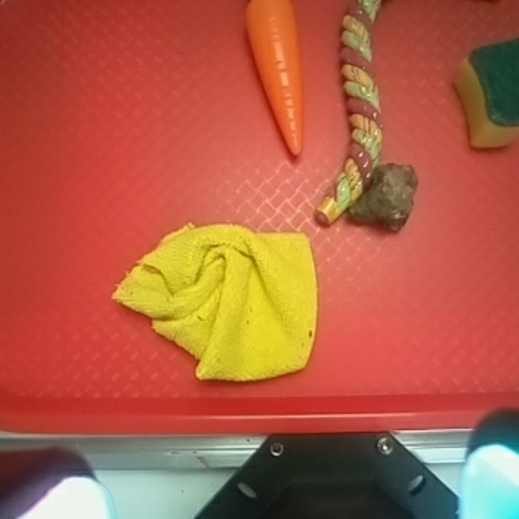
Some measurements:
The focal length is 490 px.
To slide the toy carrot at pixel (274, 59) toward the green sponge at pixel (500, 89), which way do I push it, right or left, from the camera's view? right
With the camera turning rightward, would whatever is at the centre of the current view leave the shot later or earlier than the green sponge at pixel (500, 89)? earlier
